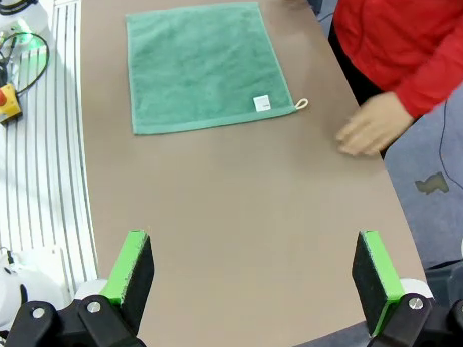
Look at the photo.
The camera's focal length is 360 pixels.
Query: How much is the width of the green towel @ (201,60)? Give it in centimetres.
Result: 33.4 centimetres
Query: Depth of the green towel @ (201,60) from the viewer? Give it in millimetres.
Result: 799 millimetres
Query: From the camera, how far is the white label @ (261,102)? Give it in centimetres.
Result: 76.7 centimetres
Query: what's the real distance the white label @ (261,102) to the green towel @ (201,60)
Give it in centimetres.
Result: 17.0 centimetres
